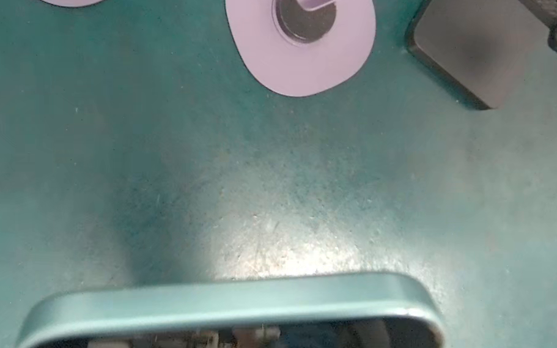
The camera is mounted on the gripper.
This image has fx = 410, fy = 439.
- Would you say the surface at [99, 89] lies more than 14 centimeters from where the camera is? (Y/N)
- Y
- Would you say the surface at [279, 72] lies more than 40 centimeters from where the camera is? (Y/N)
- N
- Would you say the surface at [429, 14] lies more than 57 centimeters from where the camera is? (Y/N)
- N
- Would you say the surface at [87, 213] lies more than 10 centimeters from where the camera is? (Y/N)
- Y
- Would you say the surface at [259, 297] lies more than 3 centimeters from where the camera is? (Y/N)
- Y
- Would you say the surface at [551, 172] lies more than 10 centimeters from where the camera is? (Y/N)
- Y
